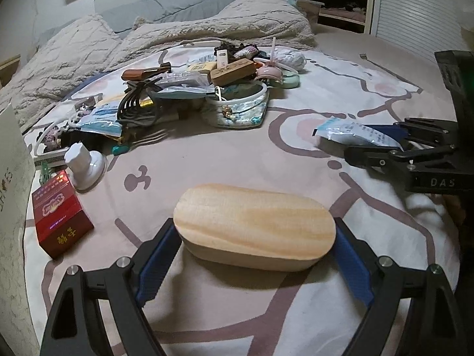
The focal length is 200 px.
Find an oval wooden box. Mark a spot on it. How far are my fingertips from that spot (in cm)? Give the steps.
Where the fingertips would meet: at (252, 218), depth ≈ 13.1 cm
Oval wooden box: at (254, 225), depth ≈ 9.6 cm
Forward = object depth − fingertip depth = 9.6 − 13.1 = -3.5 cm
Right of the fingertips ≈ 0.1 cm
Down from the fingertips ≈ -0.6 cm
Straight-line distance = √(forward² + right² + down²) = √((-3.5)² + 0.1² + (-0.6)²) = 3.6 cm
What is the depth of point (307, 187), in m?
0.148
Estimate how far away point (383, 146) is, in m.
0.146
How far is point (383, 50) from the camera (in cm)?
67.3
